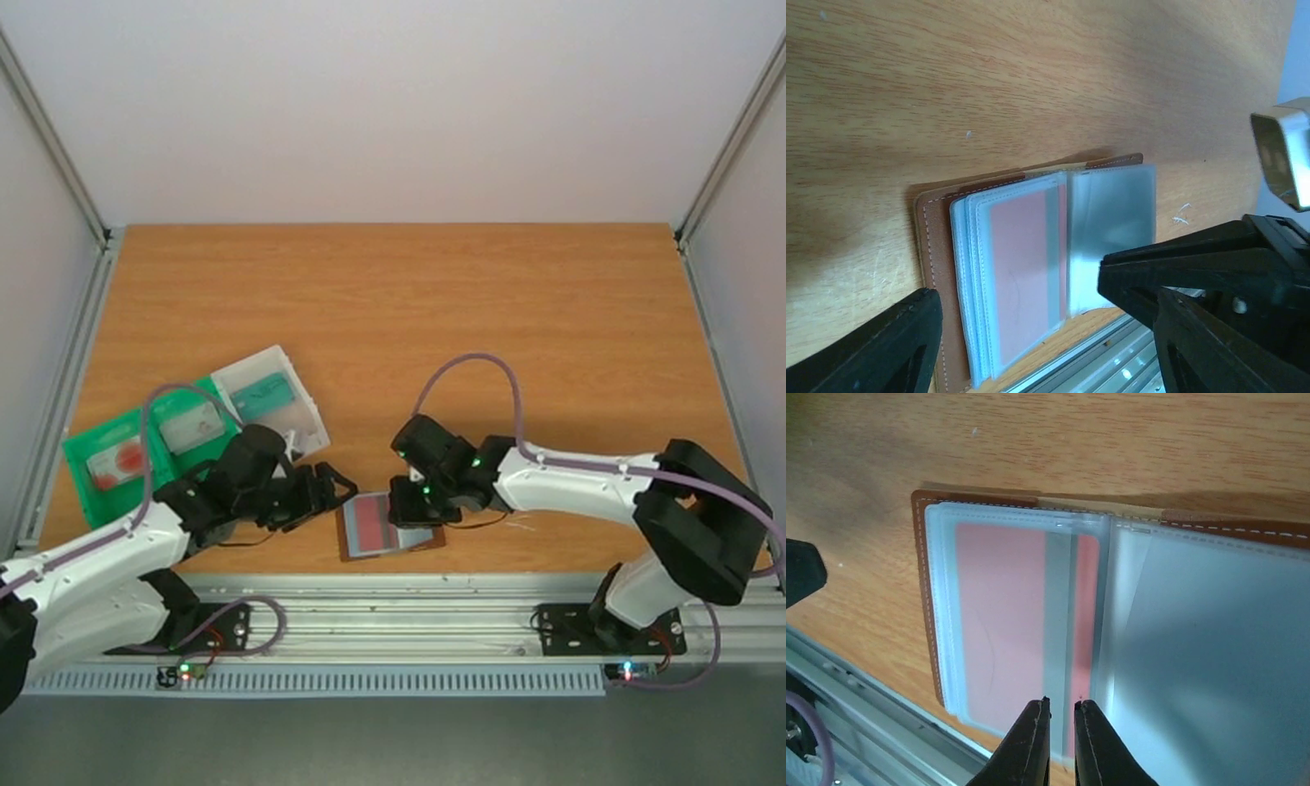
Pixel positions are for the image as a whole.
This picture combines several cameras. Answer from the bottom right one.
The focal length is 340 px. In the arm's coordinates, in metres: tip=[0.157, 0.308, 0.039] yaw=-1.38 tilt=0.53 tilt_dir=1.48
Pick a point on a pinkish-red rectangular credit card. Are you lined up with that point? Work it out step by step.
Pinkish-red rectangular credit card: at (1002, 626)
Where the gripper would land: (1093, 682)
Gap right in the picture ≈ -0.035 m
Gap up in the picture ≈ 0.014 m
Picture right, in the arm's axes = (cos(yaw), sin(yaw)) = (cos(-1.38), sin(-1.38)) = (0.190, -0.982)
Picture up, in the arm's axes = (-sin(yaw), cos(yaw)) = (0.982, 0.190)
Move = gap right × picture right + gap up × picture up = -0.035 × (0.190, -0.982) + 0.014 × (0.982, 0.190) = (0.007, 0.037) m
Goal = tip + move = (0.157, 0.308) + (0.007, 0.037) = (0.164, 0.345) m
Distance to move = √(0.007² + 0.037²) = 0.038 m
Lined up (within 0.02 m)? 0.038 ≥ 0.02, so no
